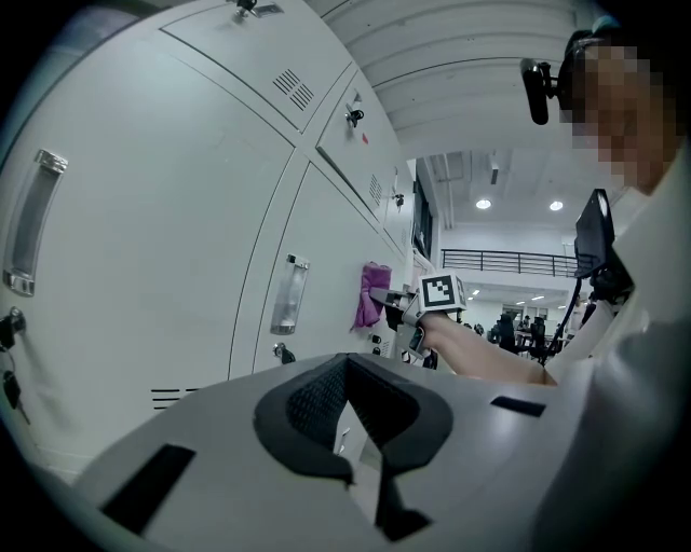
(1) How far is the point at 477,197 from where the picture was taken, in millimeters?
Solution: 4267 mm
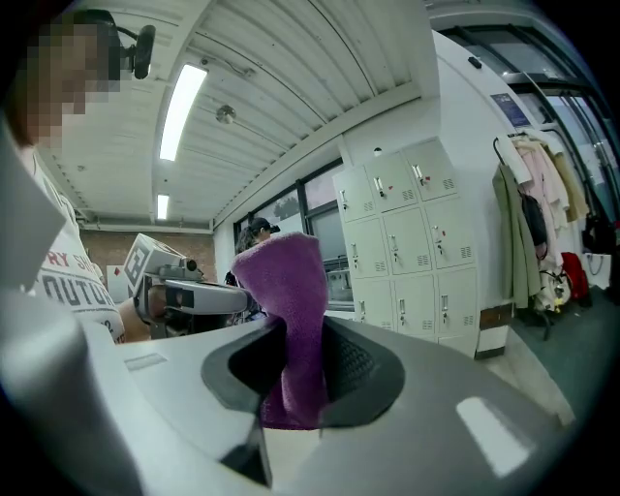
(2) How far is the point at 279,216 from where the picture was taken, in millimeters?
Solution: 2939 mm
